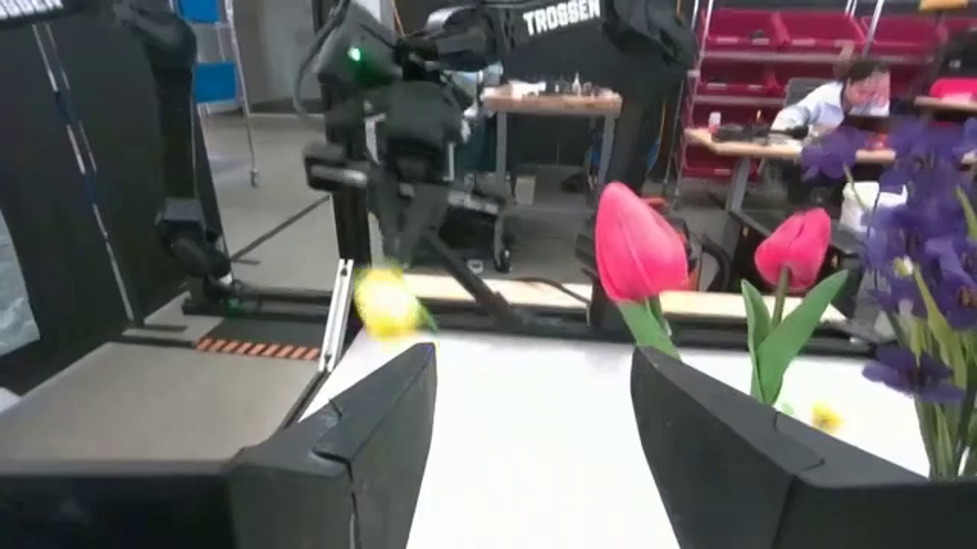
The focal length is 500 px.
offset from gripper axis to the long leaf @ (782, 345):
0.139 m right, 0.066 m down
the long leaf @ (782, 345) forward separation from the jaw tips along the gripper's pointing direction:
0.129 m
